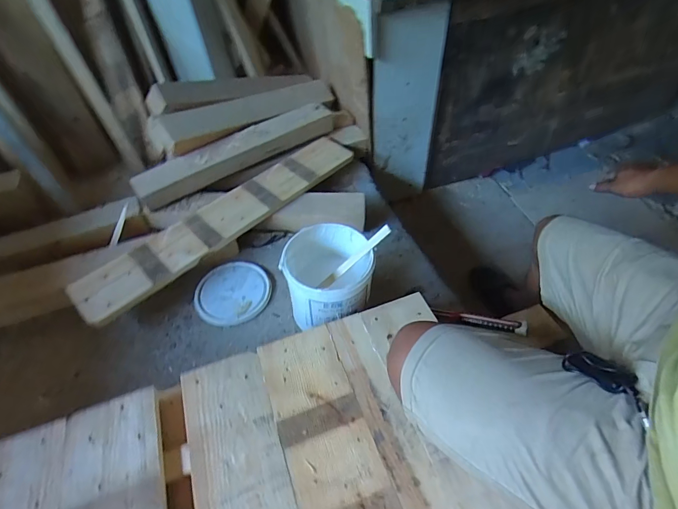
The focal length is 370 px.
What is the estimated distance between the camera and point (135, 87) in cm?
125.0

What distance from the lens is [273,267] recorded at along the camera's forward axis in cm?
96.6

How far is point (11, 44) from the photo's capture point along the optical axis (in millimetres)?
1021

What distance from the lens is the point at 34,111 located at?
3.689 feet

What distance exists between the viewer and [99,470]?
0.55 meters

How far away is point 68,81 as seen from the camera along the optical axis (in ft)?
3.67

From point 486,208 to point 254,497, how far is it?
4.455 feet

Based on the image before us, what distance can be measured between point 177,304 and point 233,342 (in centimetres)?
18.0

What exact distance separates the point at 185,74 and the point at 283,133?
0.56 metres

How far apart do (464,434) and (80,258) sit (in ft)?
3.09

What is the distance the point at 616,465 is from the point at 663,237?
1643mm

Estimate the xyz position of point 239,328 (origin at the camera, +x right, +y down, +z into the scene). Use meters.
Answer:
(-0.231, 0.171, 0.858)

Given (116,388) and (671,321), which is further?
(116,388)

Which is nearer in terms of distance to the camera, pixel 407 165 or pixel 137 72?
pixel 137 72

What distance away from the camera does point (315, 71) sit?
1.69 metres

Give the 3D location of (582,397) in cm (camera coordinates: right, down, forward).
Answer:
(27.4, 16.1, 41.8)

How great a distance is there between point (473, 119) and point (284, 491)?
1.40 metres

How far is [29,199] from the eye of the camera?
1.05m

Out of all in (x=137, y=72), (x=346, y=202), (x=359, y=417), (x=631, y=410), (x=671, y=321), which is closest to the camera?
(x=631, y=410)

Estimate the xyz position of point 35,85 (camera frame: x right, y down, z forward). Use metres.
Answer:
(-0.894, -0.496, 1.092)

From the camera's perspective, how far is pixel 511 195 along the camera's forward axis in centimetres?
160.2

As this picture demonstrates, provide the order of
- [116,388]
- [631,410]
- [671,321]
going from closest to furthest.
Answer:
[631,410]
[671,321]
[116,388]

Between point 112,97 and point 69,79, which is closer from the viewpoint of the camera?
point 69,79
